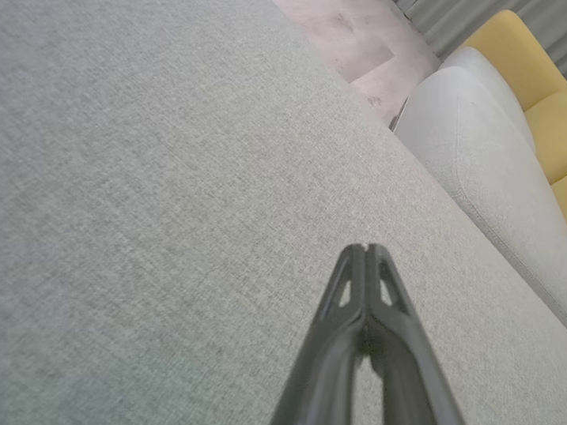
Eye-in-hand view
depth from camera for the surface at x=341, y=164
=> Roughly 0.272m from the viewpoint.
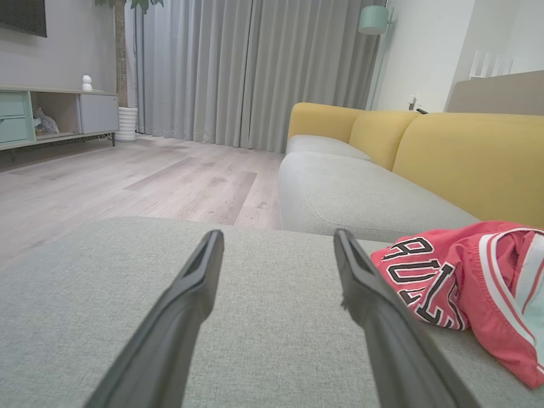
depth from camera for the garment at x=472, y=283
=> Roughly 0.251m from the viewpoint.
